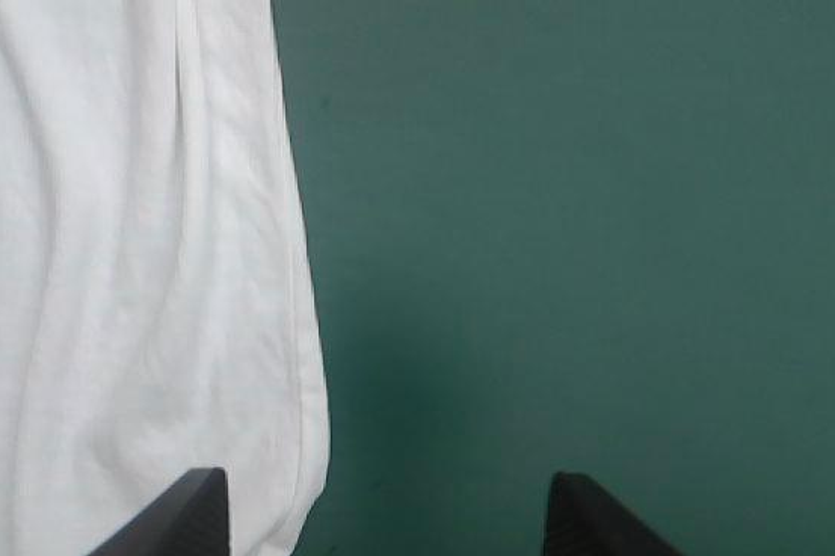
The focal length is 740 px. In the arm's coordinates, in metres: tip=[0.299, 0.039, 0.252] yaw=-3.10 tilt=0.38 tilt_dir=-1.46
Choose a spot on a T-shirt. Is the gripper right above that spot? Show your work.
T-shirt: at (95, 302)
Spot straight below the gripper: (391, 416)
Gap right in the picture ≈ -0.110 m
Gap up in the picture ≈ 0.043 m
Picture right, in the arm's axes = (cos(yaw), sin(yaw)) = (cos(-3.10), sin(-3.10)) = (-0.999, -0.042)
Picture up, in the arm's axes = (-sin(yaw), cos(yaw)) = (0.042, -0.999)
Move = gap right × picture right + gap up × picture up = -0.110 × (-0.999, -0.042) + 0.043 × (0.042, -0.999) = (0.112, -0.038) m
Target = tip + move = (0.299, 0.039) + (0.112, -0.038) = (0.411, 0.001) m
Length of the move = √(0.112² + (-0.038)²) = 0.118 m
Lined up (within 0.02 m)? 0.118 ≥ 0.02, so no
